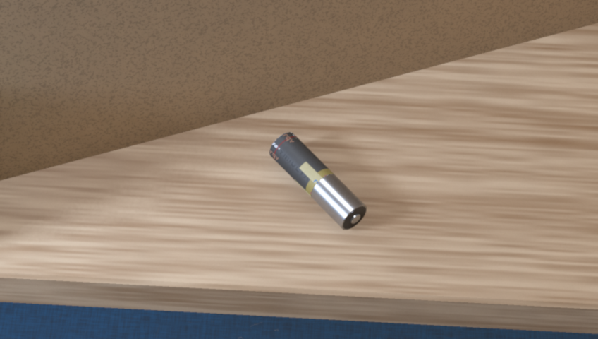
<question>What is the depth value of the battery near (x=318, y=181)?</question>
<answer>about 857 mm</answer>
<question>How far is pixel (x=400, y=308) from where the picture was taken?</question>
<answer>about 844 mm</answer>
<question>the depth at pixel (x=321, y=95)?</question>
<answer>about 914 mm</answer>
